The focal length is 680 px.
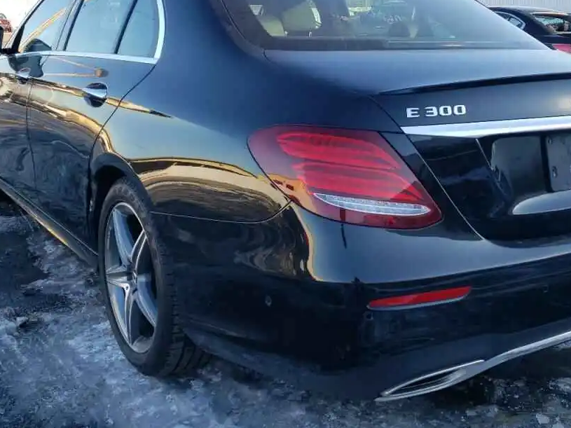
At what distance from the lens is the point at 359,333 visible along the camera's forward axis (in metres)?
1.78

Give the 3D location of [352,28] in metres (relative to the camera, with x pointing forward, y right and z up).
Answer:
(2.57, 0.25, 0.70)

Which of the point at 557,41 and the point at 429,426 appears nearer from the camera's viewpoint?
the point at 429,426

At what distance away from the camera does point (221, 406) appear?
2.46m

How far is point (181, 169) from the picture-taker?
87.7 inches

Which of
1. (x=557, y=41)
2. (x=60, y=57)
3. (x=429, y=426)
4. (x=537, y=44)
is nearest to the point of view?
(x=429, y=426)

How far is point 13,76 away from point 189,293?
2.37 meters

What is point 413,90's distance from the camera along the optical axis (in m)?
1.83

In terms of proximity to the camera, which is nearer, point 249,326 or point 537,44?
point 249,326

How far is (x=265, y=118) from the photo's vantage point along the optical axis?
6.38 ft

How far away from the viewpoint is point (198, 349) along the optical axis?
97.8 inches

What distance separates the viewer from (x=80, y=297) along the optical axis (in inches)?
139

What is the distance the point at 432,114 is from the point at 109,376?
5.50 ft

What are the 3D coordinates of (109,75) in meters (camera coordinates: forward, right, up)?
(2.77, -0.69, 0.55)

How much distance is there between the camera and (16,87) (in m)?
3.90

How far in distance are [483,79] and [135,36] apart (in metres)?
1.49

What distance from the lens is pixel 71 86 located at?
122 inches

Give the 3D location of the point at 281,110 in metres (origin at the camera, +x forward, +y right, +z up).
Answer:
(1.92, -0.01, 0.29)

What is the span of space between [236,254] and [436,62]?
33.5 inches

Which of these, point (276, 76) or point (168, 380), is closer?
point (276, 76)

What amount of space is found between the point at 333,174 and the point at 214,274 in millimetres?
556

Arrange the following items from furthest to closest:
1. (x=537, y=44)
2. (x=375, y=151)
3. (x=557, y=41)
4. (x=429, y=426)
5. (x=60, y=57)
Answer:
(x=557, y=41)
(x=60, y=57)
(x=537, y=44)
(x=429, y=426)
(x=375, y=151)

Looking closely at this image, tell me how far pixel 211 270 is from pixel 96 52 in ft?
4.68
